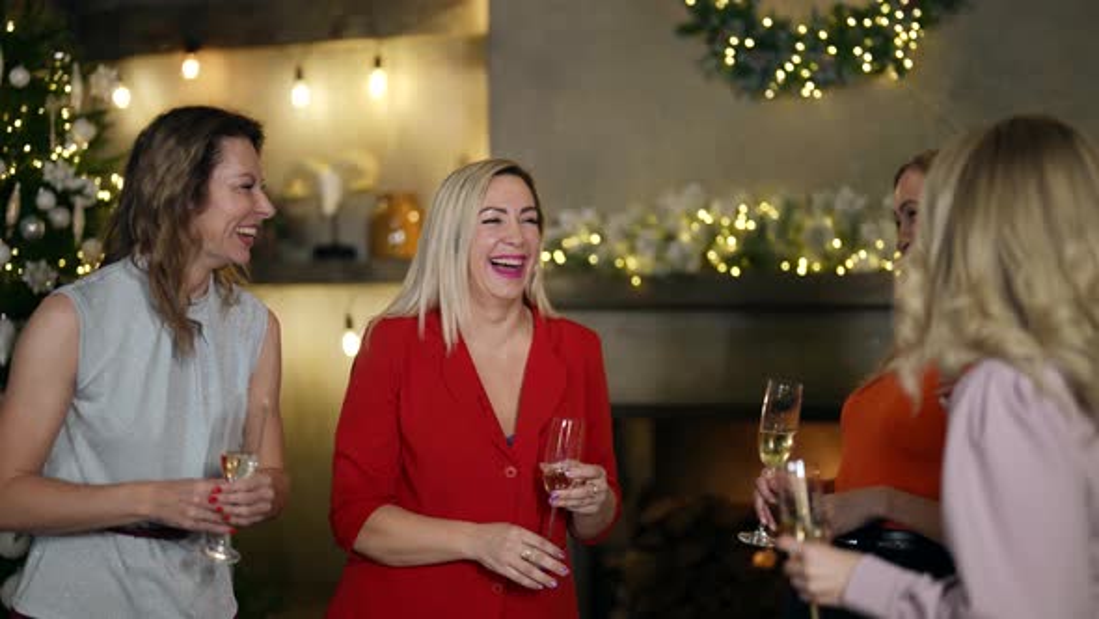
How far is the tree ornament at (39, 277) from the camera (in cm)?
318.2
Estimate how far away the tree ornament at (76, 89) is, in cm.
338.3
